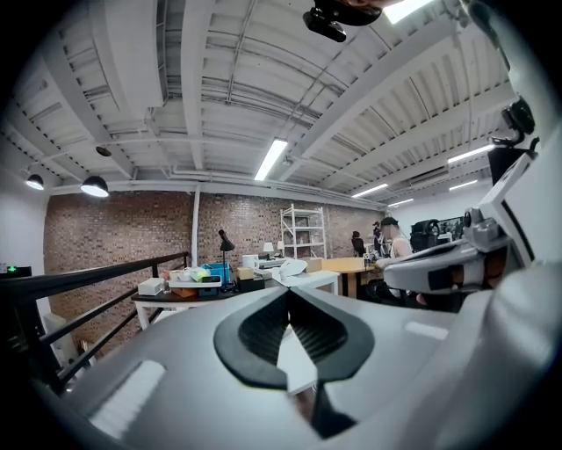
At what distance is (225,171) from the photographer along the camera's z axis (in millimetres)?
3076

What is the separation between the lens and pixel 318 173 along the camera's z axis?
350.5cm

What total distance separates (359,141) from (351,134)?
0.984 ft

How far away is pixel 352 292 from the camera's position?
6.951 feet

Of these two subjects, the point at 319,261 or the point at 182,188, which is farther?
the point at 182,188

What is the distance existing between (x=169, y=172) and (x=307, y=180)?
11.946 ft

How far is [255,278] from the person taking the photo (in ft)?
3.384

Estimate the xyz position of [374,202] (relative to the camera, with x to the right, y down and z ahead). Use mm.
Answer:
(3734, -807, 4833)

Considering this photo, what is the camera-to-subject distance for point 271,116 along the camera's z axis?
1.683 meters

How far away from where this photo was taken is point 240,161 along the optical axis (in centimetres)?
275.4

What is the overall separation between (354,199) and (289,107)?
4.282m

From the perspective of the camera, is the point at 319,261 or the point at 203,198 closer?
the point at 319,261

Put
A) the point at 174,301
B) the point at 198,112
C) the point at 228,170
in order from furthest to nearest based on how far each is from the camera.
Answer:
the point at 228,170 > the point at 198,112 > the point at 174,301

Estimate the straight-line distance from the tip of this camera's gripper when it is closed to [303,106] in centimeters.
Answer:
223.1

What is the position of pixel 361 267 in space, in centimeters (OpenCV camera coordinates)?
(90.4, 53.2, 138.0)

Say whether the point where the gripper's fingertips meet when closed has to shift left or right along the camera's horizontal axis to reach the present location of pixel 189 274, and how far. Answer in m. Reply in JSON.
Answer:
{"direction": "left", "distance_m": 0.724}

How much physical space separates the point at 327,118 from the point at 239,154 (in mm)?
1800

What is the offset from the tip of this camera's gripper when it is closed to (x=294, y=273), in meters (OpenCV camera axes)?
(0.102, 0.472, 1.185)

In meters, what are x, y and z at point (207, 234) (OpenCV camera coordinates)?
(-1.692, 0.269, 2.714)

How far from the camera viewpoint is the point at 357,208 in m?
5.147

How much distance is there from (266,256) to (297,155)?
205.8 cm

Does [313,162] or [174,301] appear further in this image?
[313,162]

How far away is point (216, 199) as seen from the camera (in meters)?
2.923

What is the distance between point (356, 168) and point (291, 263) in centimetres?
288.1

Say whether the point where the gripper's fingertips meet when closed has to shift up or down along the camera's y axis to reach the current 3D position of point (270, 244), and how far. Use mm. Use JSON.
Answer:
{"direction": "down", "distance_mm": 389}

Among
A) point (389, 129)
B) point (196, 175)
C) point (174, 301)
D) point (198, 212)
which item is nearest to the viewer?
point (174, 301)

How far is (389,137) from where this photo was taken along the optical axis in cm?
191.8
